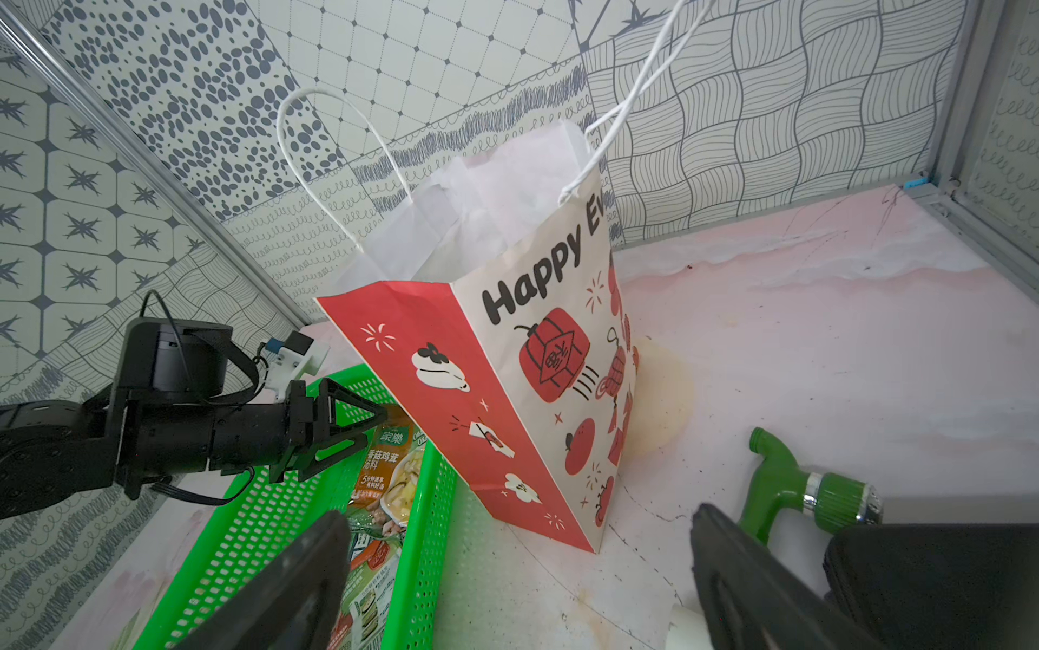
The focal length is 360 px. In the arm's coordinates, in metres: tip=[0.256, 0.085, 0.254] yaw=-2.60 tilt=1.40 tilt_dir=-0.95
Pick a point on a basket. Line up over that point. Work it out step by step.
Basket: at (257, 524)
Spot straight below the gripper: below the image
Offset right in the image: about -0.368 m
Offset up in the image: about 0.134 m
Image right, in the arm's axes = (cos(yaw), sin(yaw)) = (cos(-2.60), sin(-2.60)) = (-0.857, -0.516)
Image up, in the arm's axes = (-sin(yaw), cos(yaw)) = (0.516, -0.857)
Move = offset right * image right + offset up * image up = -0.368 * (-0.857, -0.516) + 0.134 * (0.516, -0.857) = (0.385, 0.075) m
Target = tip + move = (0.256, 0.085) + (0.385, 0.075) = (0.641, 0.160) m
Length of the move = sqrt(0.385^2 + 0.075^2) = 0.392 m
Lined up already (within 0.02 m)? 0.392 >= 0.02, so no
